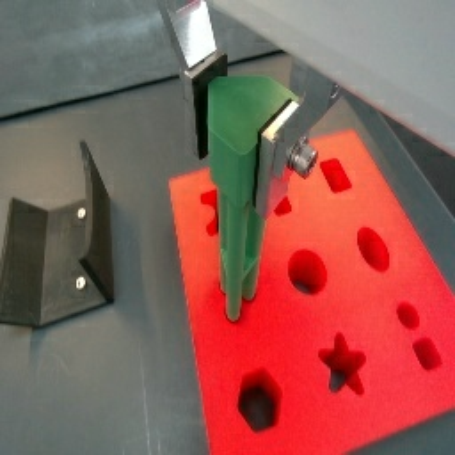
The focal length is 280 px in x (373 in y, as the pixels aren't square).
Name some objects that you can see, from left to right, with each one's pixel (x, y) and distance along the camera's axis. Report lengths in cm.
black plastic bracket: [55, 263], 31.6 cm
red shape sorting board: [345, 342], 22.7 cm

